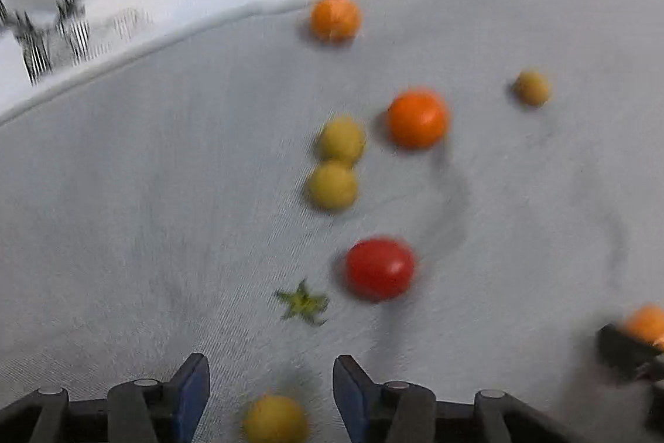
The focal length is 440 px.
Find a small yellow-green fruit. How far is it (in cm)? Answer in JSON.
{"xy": [274, 425], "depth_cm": 16.5}
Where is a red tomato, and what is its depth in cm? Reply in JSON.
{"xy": [379, 268], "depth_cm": 19.2}
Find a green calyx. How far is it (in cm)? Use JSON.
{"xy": [302, 303], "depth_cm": 20.4}
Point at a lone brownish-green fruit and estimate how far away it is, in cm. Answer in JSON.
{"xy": [530, 88], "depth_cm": 25.7}
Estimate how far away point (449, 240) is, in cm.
21.2
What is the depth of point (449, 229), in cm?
21.6
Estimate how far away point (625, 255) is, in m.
0.196
